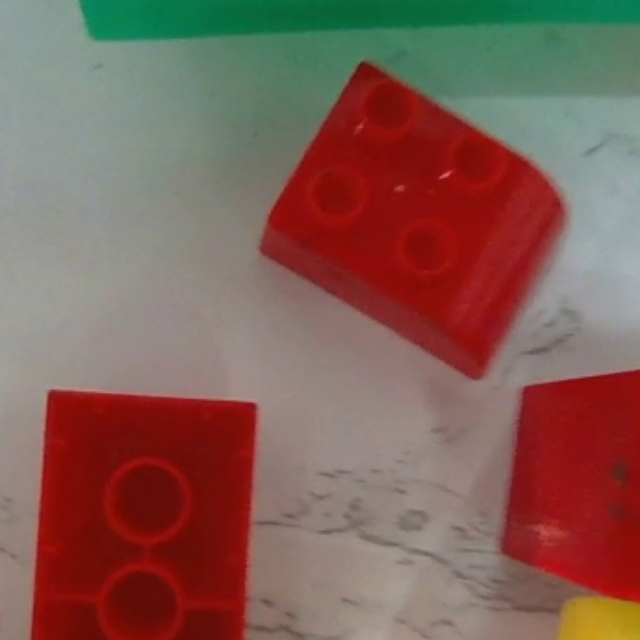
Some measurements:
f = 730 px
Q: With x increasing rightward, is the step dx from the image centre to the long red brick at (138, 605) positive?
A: no
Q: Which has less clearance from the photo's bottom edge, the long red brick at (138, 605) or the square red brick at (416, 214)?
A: the long red brick
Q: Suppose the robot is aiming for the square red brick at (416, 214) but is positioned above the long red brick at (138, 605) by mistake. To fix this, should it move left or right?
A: right
